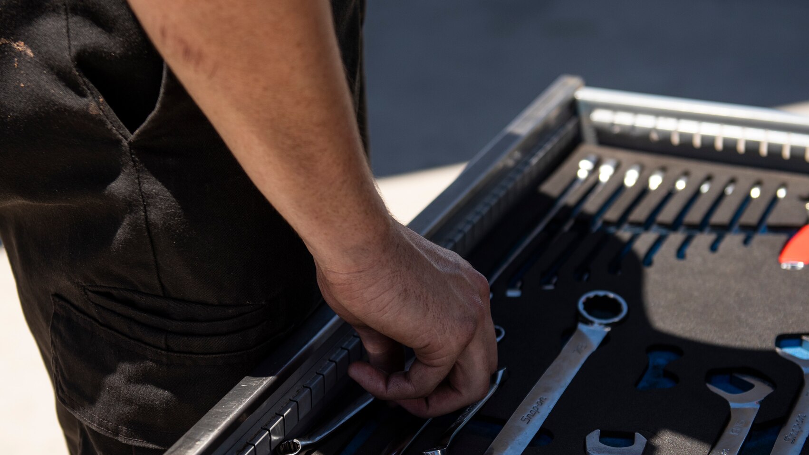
Let me know the depth of the coverall pocket at (151, 363). [centimeters] Use a full sentence.
The camera is separated from the coverall pocket at (151, 363) by 108.4 cm.

What's the actual width across the coverall pocket at (151, 363)? [centimeters] Use a full sentence.
The true width of the coverall pocket at (151, 363) is 17.0 cm.

